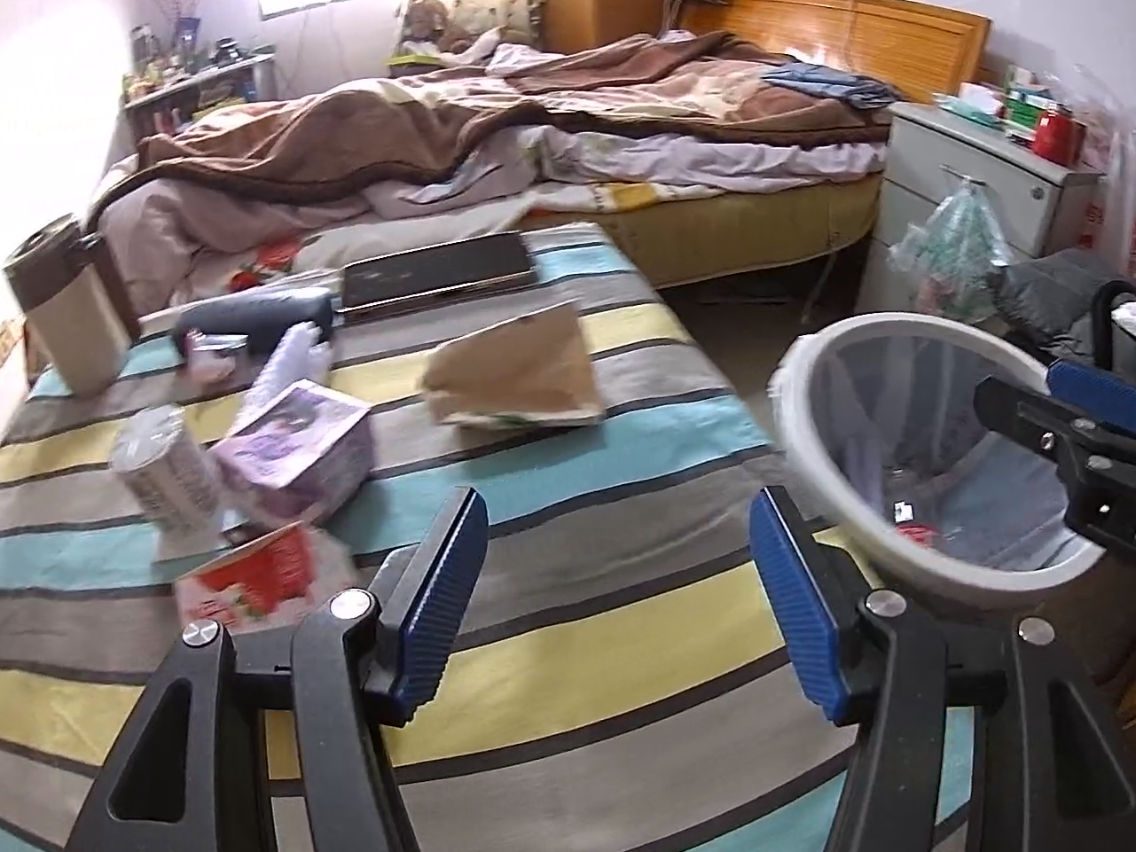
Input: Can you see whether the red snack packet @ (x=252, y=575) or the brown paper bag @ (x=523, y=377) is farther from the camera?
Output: brown paper bag
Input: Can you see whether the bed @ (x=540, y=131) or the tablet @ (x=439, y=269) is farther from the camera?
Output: bed
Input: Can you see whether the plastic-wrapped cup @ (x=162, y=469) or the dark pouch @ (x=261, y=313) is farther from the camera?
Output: dark pouch
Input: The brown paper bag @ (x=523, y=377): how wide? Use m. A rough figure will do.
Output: 0.05
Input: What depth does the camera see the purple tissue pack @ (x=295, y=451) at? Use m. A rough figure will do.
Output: 0.20
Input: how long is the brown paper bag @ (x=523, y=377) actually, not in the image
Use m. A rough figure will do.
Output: 0.09
